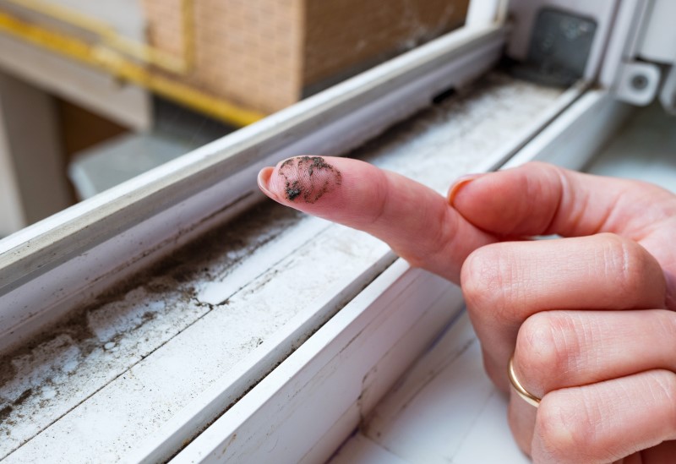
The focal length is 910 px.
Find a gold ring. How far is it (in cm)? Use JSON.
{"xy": [520, 388], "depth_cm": 23.2}
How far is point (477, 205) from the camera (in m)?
0.253
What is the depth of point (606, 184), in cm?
27.4
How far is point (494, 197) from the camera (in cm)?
25.3
